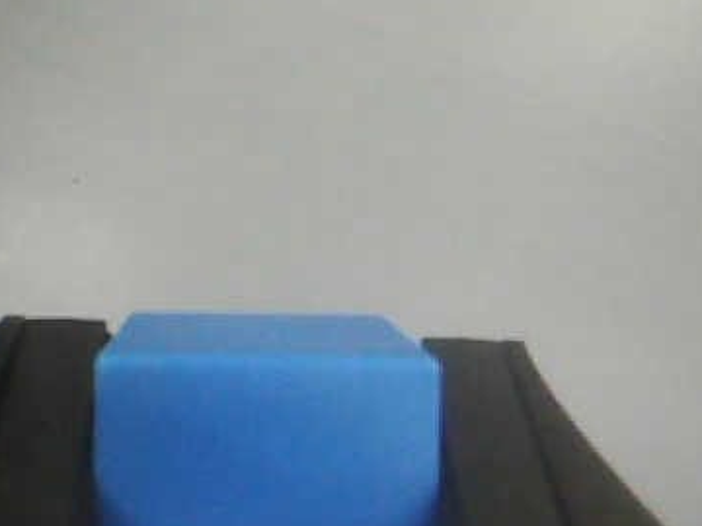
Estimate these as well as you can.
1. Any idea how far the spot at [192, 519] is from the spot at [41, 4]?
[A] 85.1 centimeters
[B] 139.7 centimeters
[B]
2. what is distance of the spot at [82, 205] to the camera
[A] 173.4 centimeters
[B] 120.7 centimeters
[B]
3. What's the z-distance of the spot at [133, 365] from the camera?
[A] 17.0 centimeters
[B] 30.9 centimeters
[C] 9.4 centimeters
[C]
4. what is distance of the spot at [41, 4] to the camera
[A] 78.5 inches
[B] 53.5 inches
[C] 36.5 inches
[B]
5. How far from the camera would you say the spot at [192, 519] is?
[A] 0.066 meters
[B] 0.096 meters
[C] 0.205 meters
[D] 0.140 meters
[B]
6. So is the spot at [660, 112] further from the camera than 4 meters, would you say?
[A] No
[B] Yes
[A]
